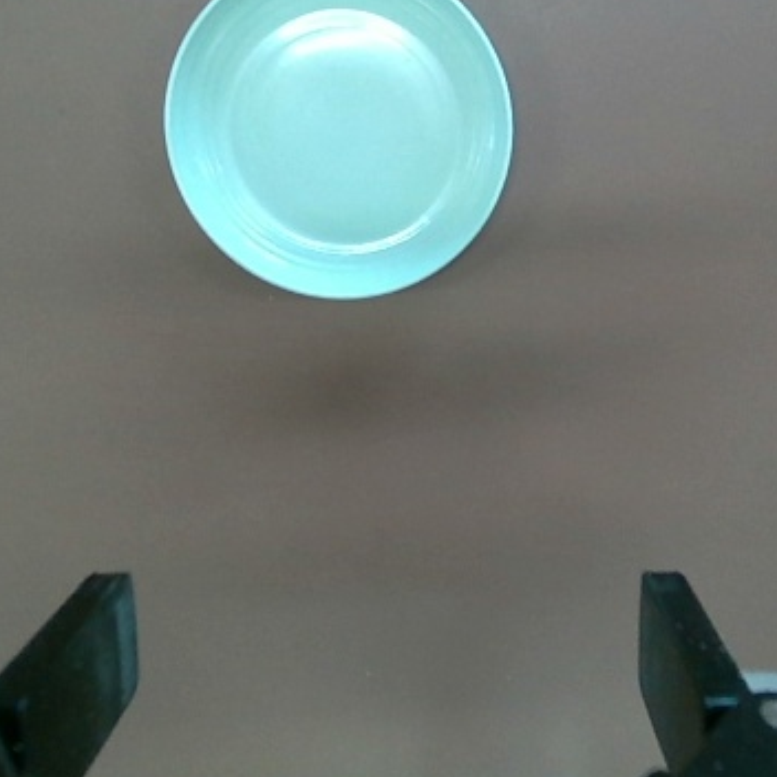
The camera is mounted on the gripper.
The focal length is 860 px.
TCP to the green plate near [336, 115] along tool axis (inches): 13.8
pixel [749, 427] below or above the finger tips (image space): above
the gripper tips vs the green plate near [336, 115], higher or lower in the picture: lower
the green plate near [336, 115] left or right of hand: left
